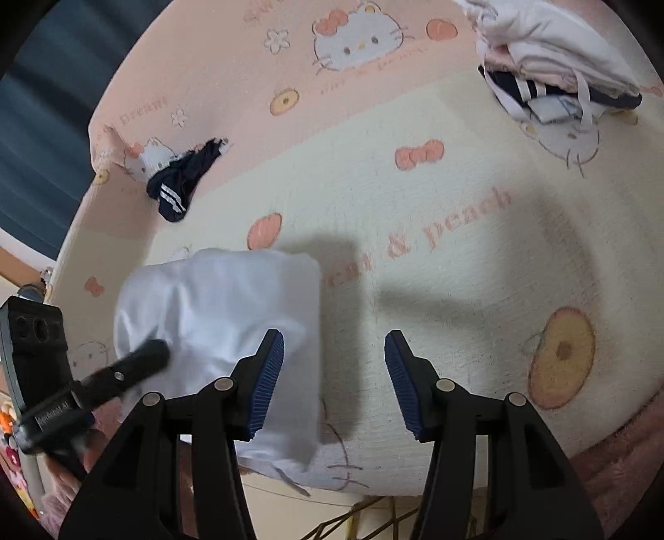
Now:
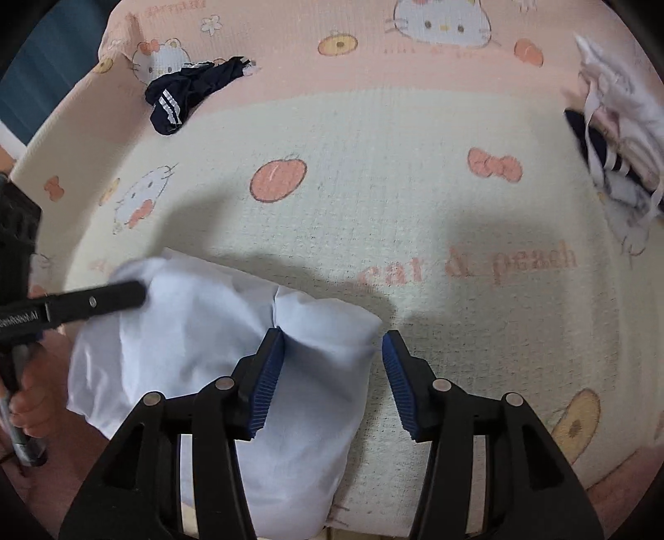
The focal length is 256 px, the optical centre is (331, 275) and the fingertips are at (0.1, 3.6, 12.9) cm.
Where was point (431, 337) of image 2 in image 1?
[388, 309]
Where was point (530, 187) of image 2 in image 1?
[453, 157]
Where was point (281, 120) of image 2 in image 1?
[258, 184]
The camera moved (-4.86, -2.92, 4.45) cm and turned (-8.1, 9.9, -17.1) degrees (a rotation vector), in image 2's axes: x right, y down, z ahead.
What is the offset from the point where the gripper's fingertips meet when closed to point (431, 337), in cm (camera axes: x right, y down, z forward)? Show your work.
Match in image 1: (388, 309)
Lens distortion: small
Corrected for the turn = (388, 309) rotated by (8.1, -9.9, 17.1) degrees = (336, 281)
Parallax in x = 336 − 431 = -95 px
Pixels from centre = 336 − 331 = 5 px
Depth = (focal length × move right − pixels from centre × move ahead) ÷ parallax = (256 × (-4.86) − 5 × 4.45) ÷ (-95) = (-1244.16 − 22.25) ÷ (-95) = -1266.41 ÷ (-95) = 13.3 cm
Right of the camera ≈ 5.6 cm
Down from the camera ≈ 3.5 cm
From the fingertips = (right, down, depth) − fingertips = (5.6, 3.5, 13.3) − (0.1, 3.6, 12.9) = (5.5, -0.1, 0.4) cm
Between the fingers? no
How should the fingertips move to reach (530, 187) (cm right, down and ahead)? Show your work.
Match in image 1: (453, 157)
Lens distortion: too large to triangulate
Depth by eye ≈ 13.9 cm
Right of the camera ≈ 14.8 cm
Down from the camera ≈ -6.5 cm
From the fingertips = (right, down, depth) − fingertips = (14.8, -6.5, 13.9) − (0.1, 3.6, 12.9) = (14.7, -10.1, 1.0) cm
Between the fingers? no
